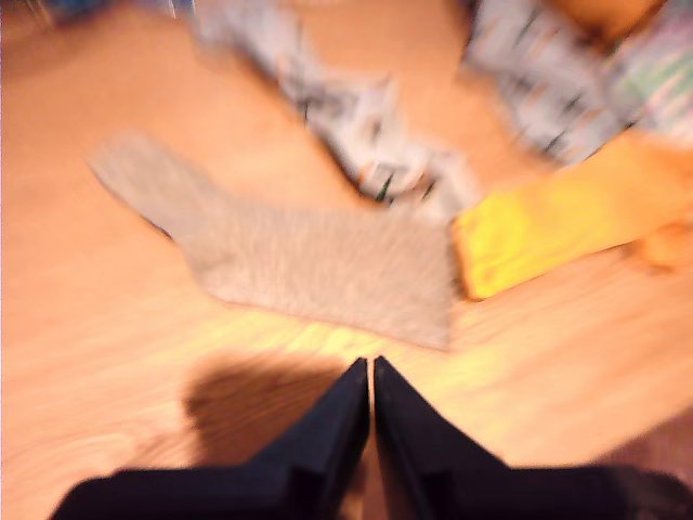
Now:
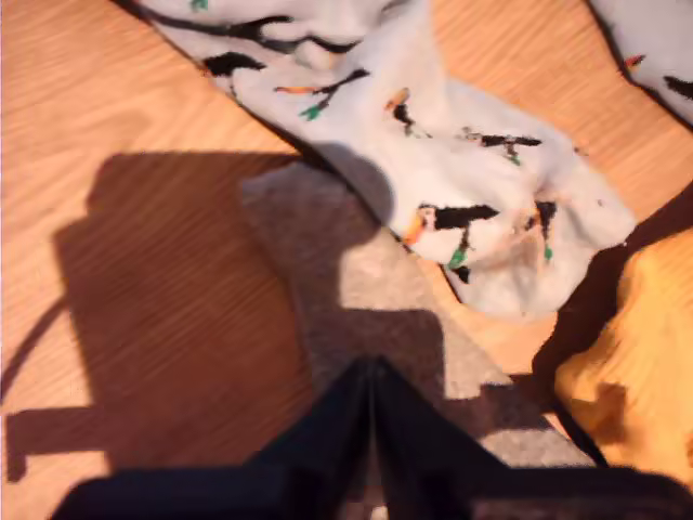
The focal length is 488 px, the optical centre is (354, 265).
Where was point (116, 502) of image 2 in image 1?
on the gripper
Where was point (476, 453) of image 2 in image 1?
on the gripper
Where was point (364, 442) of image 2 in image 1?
on the gripper
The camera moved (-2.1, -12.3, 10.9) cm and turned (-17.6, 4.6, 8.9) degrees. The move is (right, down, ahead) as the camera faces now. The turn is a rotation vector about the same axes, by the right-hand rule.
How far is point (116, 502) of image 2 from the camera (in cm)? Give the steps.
Match in image 1: it moves with the camera, so can't triangulate
Depth: about 5.4 cm
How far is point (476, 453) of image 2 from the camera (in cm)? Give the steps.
Match in image 1: it moves with the camera, so can't triangulate
Depth: about 8.3 cm
